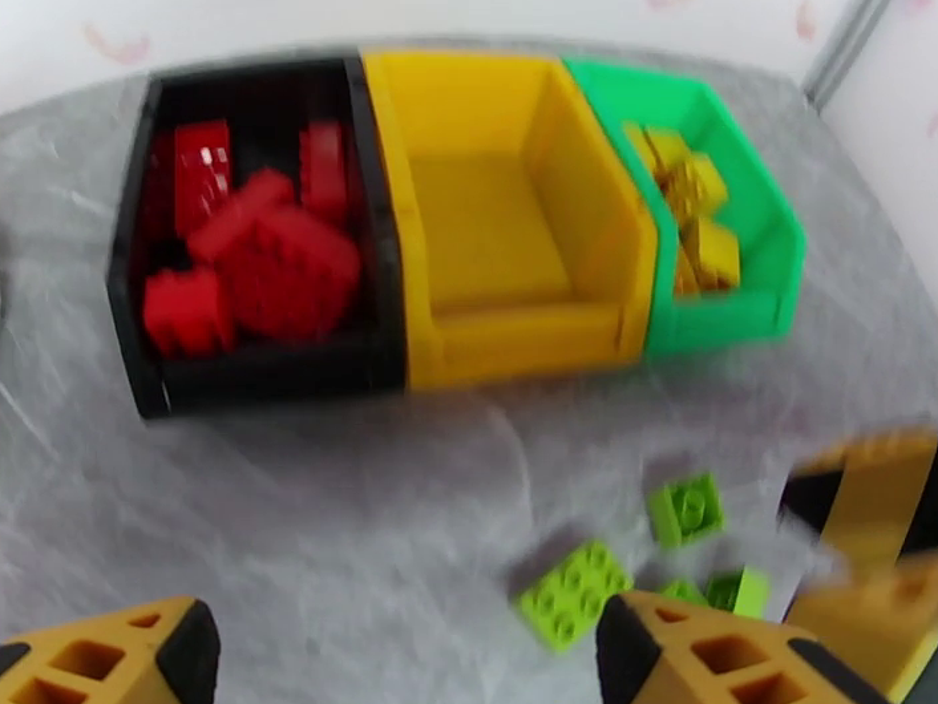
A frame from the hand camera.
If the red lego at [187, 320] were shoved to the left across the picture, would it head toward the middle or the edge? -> the edge
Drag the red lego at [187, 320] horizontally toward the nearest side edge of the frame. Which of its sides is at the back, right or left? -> right
